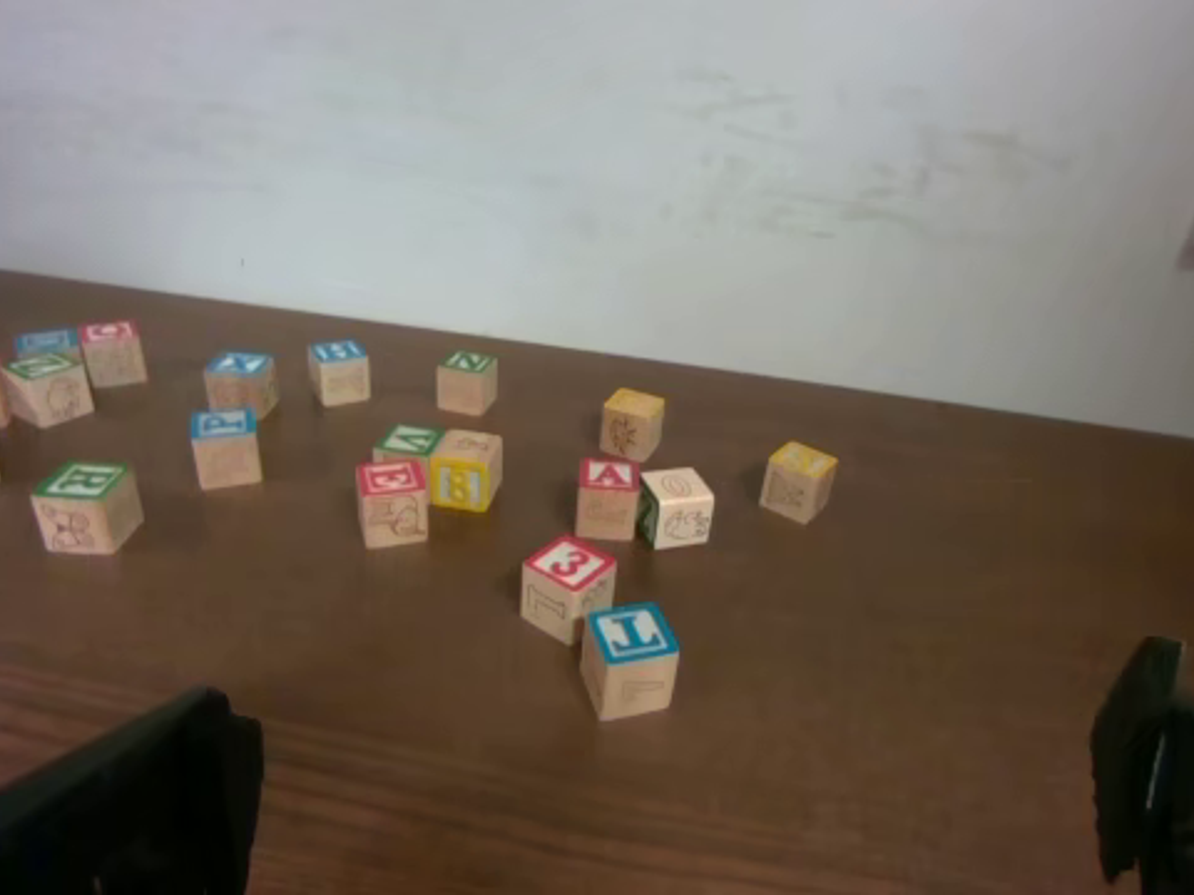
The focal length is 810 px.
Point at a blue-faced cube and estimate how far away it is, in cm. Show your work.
Position in the image: (630, 645)
Opposite edges: (618, 607), (641, 711)
Apparent size = √((641 - 618)² + (711 - 607)²) = 107 px
Actual size ≈ 4.1 cm
Distance = focal length · actual size / apparent size = 810 · 4.1 / 107 = 31.0 cm
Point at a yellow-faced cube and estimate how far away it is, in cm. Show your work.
Position in the image: (802, 471)
Opposite edges: (789, 518), (806, 448)
Apparent size = √((806 - 789)² + (518 - 448)²) = 72 px
Actual size ≈ 4.1 cm
Distance = focal length · actual size / apparent size = 810 · 4.1 / 72 = 46.1 cm
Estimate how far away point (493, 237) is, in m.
0.596
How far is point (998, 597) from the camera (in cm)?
41.5
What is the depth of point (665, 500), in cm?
40.3
